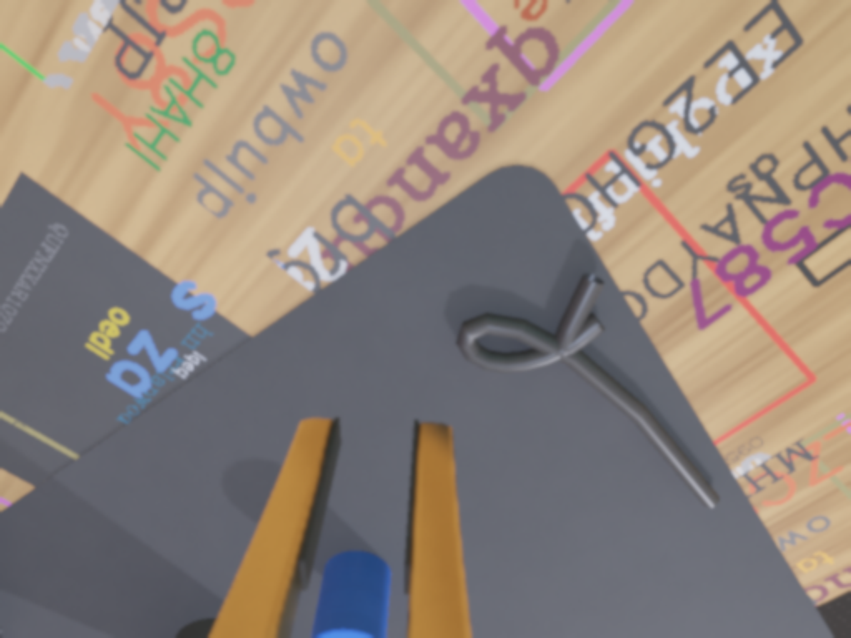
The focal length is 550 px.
How far are the gripper fingertips from the cylinder? (in inches) Reply in plain English. The gap is 5 inches.
Sideways, where's the point at (103, 535) compared to the fingertips? (in inches) Reply in plain English. About 5 inches to the left.
Test item: indicate whether the point at (0, 281) is located left or right of the gripper. Reply in plain English. left
How far must the arm move sideways so the gripper is aligned with the point at (610, 70)? (in inches) Reply in plain English. For the point at (610, 70): 2 inches to the right.
